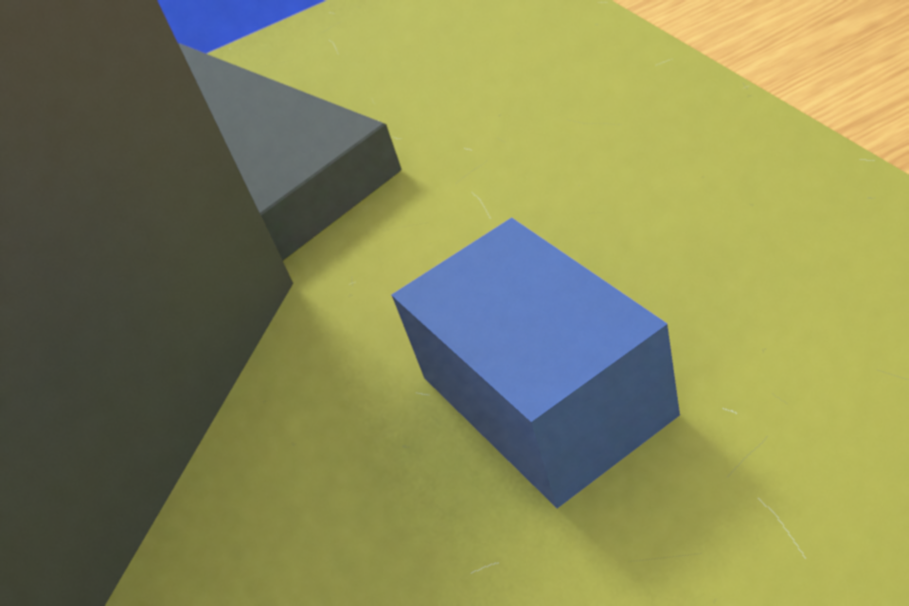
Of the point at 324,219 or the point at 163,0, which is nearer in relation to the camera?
the point at 324,219

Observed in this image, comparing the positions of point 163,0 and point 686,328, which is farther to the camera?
point 163,0

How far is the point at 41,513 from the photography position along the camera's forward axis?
272 mm

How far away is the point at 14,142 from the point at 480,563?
0.170m

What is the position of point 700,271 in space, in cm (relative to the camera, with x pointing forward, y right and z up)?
(33.8, 8.5, 1.1)

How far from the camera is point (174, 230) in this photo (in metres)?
0.320

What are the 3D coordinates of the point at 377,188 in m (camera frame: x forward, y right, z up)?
(0.422, -0.033, 0.049)

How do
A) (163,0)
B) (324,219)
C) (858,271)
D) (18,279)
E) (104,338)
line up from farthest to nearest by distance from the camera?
1. (163,0)
2. (324,219)
3. (858,271)
4. (104,338)
5. (18,279)

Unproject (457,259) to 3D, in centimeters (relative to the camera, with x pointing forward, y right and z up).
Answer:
(31.1, 0.1, 1.4)

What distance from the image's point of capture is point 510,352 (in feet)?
0.905

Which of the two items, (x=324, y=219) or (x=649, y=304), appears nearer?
(x=649, y=304)

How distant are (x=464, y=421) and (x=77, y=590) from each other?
0.412 ft

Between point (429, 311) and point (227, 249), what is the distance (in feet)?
0.298

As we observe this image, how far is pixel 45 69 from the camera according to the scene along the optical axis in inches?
10.51

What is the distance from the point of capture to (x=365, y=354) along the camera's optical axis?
34.9 cm

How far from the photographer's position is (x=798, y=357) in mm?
300

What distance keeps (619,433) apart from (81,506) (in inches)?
6.22

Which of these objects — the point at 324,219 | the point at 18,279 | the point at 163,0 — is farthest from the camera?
the point at 163,0

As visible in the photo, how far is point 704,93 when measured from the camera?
0.414m

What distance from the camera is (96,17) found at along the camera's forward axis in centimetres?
28.4

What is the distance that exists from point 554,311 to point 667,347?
33 millimetres

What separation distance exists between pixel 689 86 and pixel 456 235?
0.125 meters

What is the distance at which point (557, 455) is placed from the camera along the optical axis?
10.62 inches
